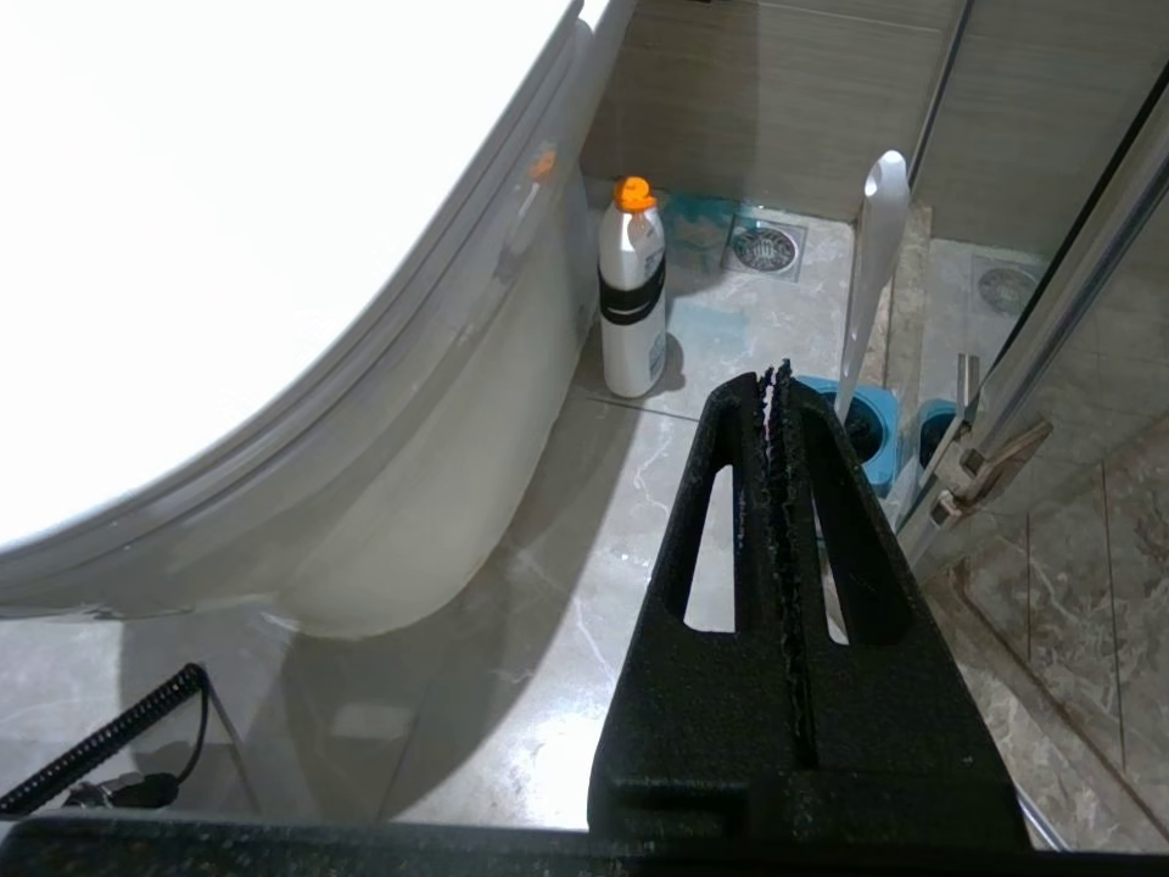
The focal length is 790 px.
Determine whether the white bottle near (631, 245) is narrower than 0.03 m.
no
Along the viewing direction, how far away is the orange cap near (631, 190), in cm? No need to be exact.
63 cm
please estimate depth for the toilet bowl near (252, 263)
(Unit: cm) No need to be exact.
38 cm
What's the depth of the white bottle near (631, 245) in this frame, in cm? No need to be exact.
65 cm
